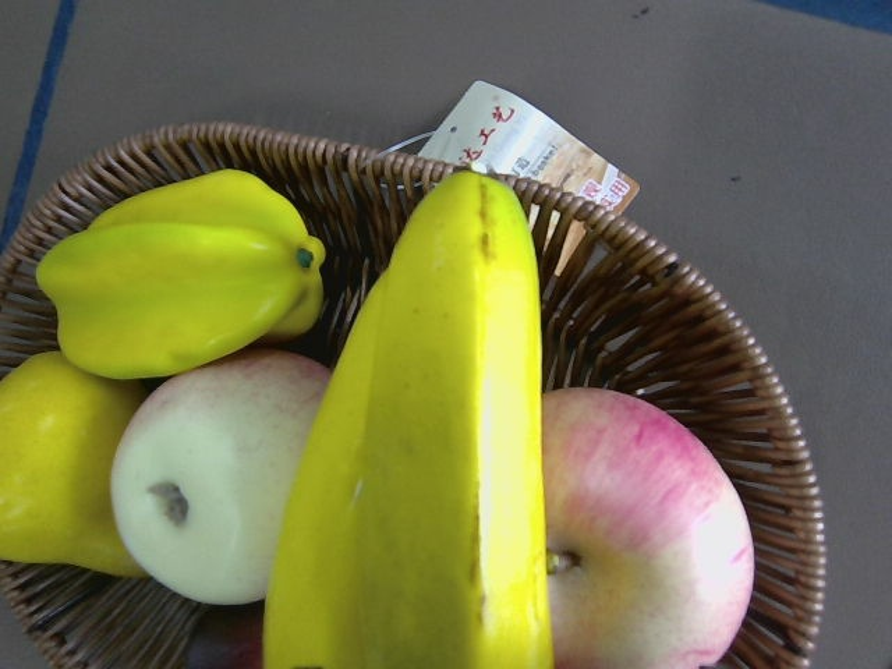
Query: Of the starfruit at x=183, y=272 and the paper tag at x=530, y=147, which one is farther from the camera?
Result: The paper tag.
Query: what length is the starfruit at x=183, y=272
Result: About 91 mm.
Query: What is the distance between the camera and the pale apple at x=211, y=488?
Result: About 186 mm.
Query: Estimate depth: the pink-red apple at x=655, y=530.
Result: About 150 mm.
